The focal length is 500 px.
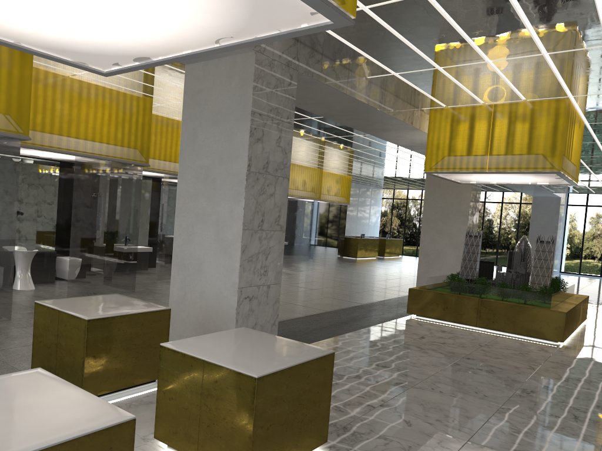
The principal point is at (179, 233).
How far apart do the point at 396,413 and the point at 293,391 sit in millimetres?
2850

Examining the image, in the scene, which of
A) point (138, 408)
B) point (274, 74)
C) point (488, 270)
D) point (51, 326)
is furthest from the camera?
point (488, 270)

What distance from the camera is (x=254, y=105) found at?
27.8 ft

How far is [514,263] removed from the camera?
1573 cm

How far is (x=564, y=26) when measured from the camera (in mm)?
7809

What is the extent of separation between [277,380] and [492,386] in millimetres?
5868

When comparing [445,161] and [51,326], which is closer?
[51,326]

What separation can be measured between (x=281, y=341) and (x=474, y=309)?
9.99 meters

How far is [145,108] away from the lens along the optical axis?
14.9 meters

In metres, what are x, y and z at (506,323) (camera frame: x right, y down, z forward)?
(8.38, 2.33, 12.85)

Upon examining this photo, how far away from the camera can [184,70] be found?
1182 cm

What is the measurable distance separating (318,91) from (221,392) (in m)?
7.91

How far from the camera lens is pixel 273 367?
193 inches

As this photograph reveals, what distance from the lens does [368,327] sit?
1261 centimetres

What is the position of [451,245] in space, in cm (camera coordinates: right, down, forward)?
(1023, 45, 1882)

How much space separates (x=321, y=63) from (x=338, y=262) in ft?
79.1

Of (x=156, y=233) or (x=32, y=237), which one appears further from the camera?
(x=156, y=233)

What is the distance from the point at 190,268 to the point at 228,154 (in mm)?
2204

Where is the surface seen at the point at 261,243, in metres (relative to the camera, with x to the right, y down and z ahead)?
(1.47, 0.18, 8.96)

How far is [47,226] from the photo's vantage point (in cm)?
1544

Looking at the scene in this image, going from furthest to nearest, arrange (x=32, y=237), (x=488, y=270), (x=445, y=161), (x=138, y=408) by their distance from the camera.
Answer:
(x=488, y=270) → (x=32, y=237) → (x=445, y=161) → (x=138, y=408)

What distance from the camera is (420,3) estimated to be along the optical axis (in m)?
7.38
